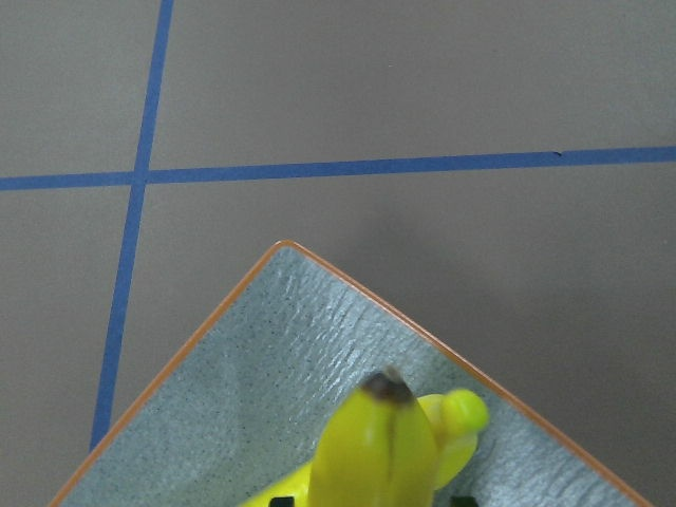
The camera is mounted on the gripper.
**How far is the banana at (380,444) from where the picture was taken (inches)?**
5.9 inches

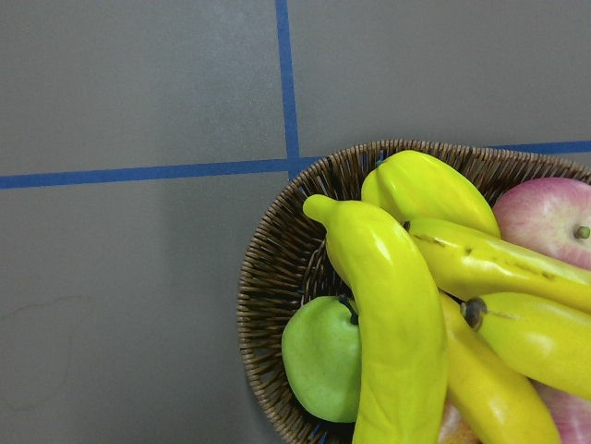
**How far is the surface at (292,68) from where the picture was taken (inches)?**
13.2 inches

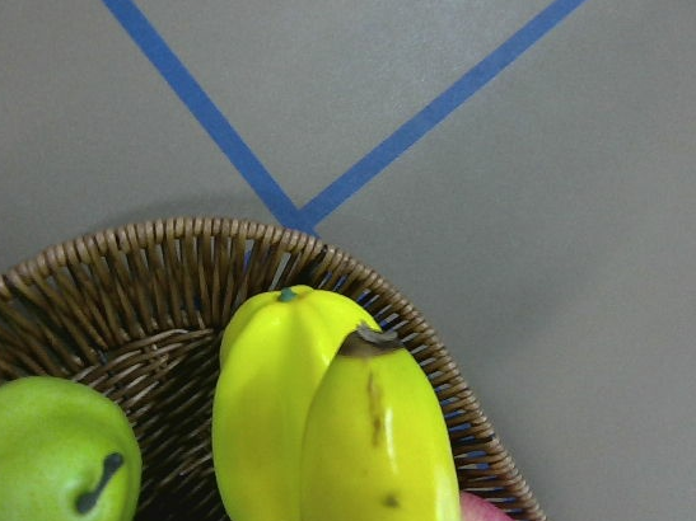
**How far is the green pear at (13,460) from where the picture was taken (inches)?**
6.3 inches

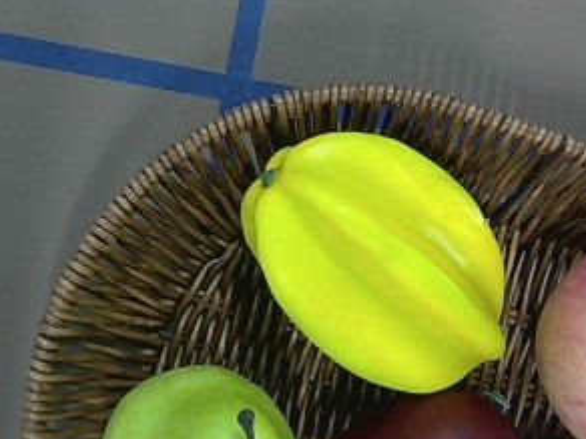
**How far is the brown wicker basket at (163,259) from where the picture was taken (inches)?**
13.3 inches

